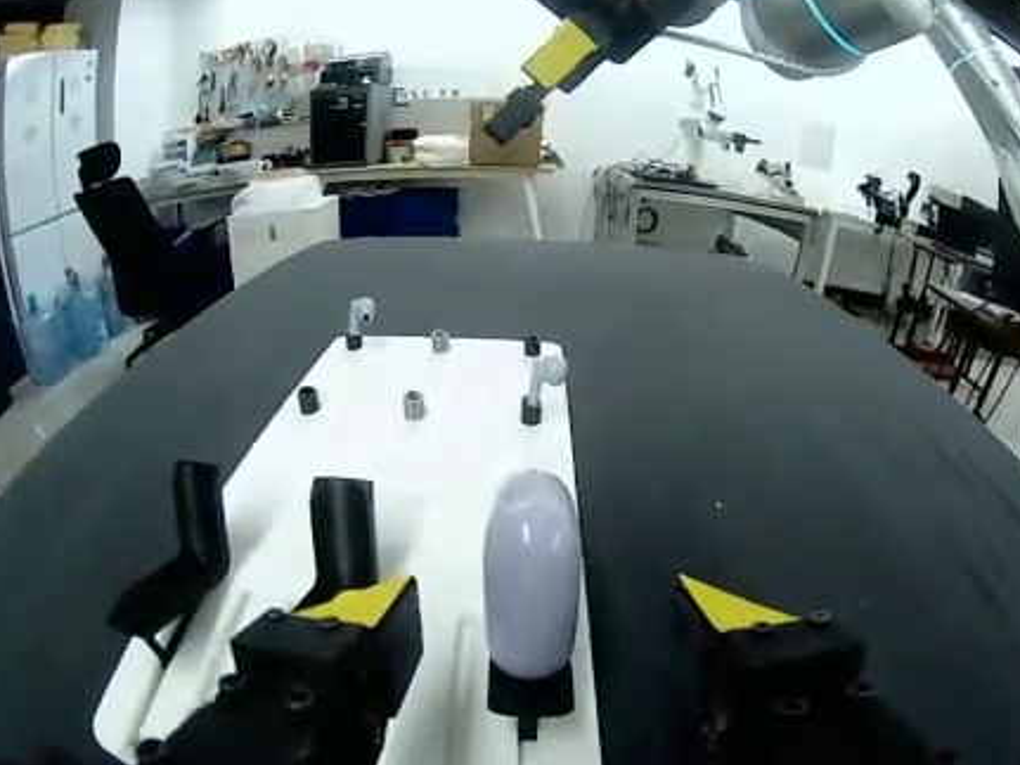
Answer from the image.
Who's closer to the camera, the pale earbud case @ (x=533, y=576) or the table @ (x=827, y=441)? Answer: pale earbud case
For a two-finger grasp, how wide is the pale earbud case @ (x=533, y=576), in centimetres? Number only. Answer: 2.2
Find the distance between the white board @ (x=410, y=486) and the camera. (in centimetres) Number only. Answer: 20.6
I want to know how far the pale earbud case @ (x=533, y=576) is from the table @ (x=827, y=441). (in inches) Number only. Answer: 9.4
